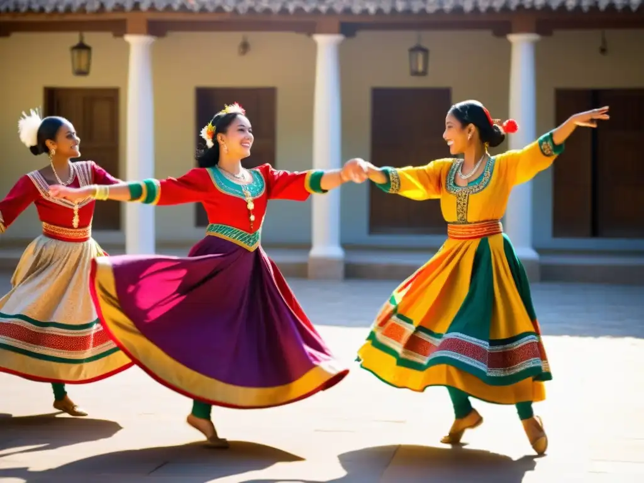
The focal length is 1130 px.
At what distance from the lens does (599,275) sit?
517 inches

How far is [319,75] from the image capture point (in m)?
13.6

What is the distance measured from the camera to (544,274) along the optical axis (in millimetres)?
13211

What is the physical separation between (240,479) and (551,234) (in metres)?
11.1

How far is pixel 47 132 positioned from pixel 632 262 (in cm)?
861

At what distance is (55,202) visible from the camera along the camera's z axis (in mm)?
6020

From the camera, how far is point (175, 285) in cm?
517

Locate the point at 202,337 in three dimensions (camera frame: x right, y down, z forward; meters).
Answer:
(-0.53, 0.43, 5.09)

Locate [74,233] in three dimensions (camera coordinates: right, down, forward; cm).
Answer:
(-132, -4, 607)

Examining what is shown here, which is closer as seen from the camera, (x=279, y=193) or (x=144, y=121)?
(x=279, y=193)

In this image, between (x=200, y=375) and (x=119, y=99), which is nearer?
(x=200, y=375)

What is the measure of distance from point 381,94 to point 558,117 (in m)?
2.37

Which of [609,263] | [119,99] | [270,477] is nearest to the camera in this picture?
[270,477]

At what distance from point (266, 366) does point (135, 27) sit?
29.7 feet

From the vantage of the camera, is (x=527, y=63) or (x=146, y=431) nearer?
(x=146, y=431)

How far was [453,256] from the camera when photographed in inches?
208

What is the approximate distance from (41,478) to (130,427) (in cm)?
106

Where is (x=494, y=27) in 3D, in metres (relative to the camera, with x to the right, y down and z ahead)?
(2.06, -2.55, 13.56)

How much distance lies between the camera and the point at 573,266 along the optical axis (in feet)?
43.3

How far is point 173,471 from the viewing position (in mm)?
4715

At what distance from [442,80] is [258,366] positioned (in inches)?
416

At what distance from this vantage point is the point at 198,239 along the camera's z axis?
15.3 metres

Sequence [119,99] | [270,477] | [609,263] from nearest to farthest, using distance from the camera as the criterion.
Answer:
[270,477] < [609,263] < [119,99]
